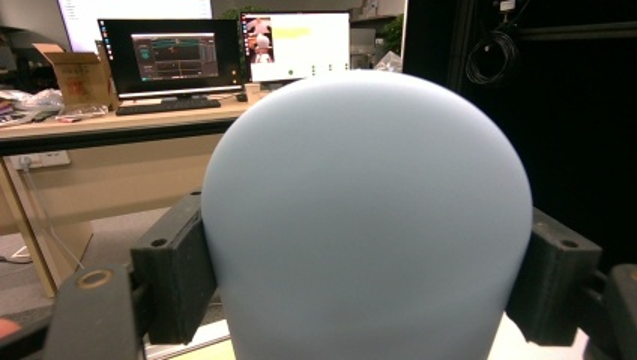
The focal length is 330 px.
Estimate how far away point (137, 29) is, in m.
1.520
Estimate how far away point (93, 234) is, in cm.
196.3
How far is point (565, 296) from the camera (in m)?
0.071
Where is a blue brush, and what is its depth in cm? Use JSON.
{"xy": [368, 218], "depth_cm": 6.6}
